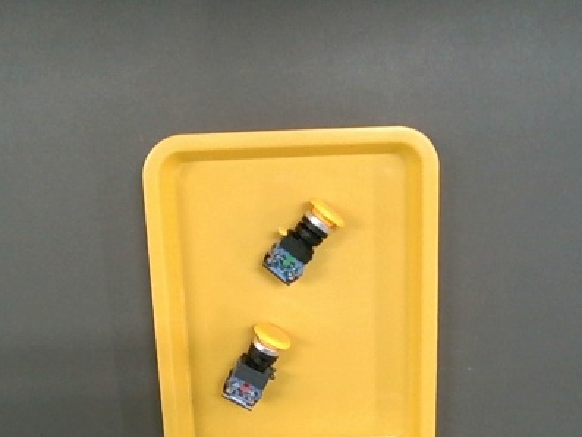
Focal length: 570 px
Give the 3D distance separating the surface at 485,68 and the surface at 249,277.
Roughly 29.2 centimeters.
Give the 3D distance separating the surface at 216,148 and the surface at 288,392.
Roughly 25.1 centimeters.
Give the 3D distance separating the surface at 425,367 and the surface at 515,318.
Roughly 10.4 centimeters.
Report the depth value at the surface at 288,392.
Roughly 56.3 centimeters.
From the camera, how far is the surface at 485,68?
Roughly 53.9 centimeters.
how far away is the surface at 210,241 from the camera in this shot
Roughly 54.6 centimeters.
